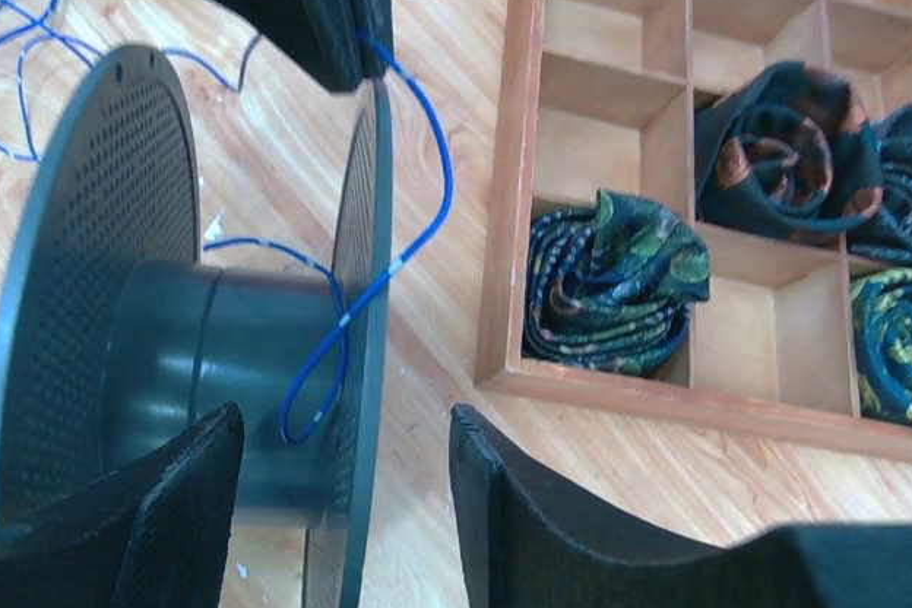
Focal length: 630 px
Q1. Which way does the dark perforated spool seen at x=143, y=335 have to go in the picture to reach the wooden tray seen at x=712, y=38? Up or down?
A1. Up.

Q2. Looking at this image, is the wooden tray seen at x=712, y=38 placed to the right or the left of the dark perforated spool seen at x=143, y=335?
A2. Right.

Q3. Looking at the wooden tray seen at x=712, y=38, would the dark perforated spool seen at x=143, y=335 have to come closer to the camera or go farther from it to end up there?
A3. Farther.

